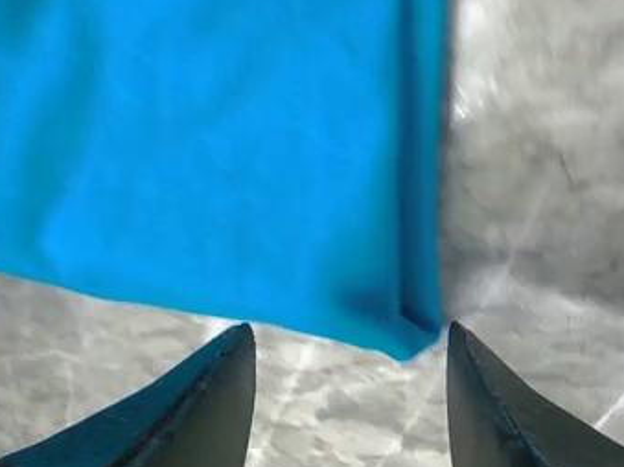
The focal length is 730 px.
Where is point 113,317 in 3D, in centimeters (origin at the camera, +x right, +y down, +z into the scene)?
(-6.5, 2.8, 24.3)

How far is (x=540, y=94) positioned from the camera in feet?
0.47

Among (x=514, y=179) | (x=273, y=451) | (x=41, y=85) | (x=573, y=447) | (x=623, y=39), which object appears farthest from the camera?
(x=273, y=451)

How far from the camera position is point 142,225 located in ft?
0.64

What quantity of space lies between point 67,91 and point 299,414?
4.40 inches

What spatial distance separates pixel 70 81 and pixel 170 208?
0.133 feet

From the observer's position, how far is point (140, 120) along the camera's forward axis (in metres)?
0.18

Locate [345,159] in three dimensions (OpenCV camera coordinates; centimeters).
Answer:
(0.7, -1.6, 15.9)

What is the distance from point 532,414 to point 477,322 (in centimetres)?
8.1

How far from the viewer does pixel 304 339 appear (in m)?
0.20

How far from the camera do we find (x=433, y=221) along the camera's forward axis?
16.4 centimetres

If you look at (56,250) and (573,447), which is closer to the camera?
(573,447)

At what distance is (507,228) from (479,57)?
0.04 metres

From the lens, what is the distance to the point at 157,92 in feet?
0.58

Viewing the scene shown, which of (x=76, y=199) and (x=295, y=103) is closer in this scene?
(x=295, y=103)

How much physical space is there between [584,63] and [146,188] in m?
0.11

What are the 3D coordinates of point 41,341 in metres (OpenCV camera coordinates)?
(-0.098, 0.039, 0.271)

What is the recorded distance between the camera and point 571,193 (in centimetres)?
14.9

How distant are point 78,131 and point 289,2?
0.241 feet

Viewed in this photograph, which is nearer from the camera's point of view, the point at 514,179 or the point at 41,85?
the point at 514,179

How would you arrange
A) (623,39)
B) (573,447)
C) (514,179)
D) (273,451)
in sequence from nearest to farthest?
(573,447) < (623,39) < (514,179) < (273,451)

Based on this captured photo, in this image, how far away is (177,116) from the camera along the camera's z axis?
178 mm

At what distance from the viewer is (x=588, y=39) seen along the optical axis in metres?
0.14
